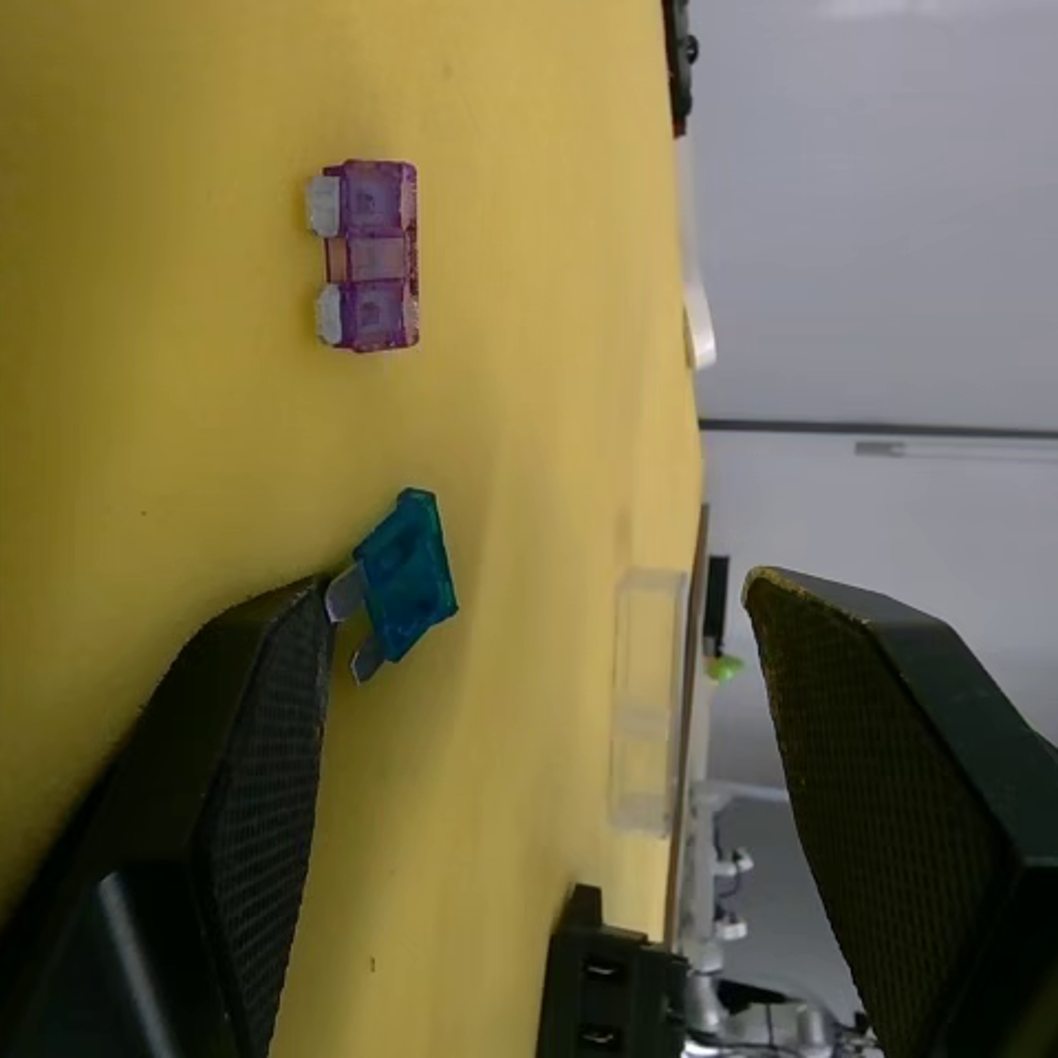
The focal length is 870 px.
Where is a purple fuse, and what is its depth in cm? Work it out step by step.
Pixel: (358, 199)
Endpoints: (360, 161), (365, 351)
Span in pixels = √((365 - 360)² + (351 - 161)²) = 190 px
Actual span ≈ 2.0 cm
Depth = focal length · actual span / span in pixels = 870 · 2.0 / 190 = 9.2 cm
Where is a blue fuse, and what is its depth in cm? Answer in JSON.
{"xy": [397, 578], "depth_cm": 10.8}
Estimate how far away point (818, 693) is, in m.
0.078
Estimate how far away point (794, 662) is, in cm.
8.4
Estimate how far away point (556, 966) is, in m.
0.220
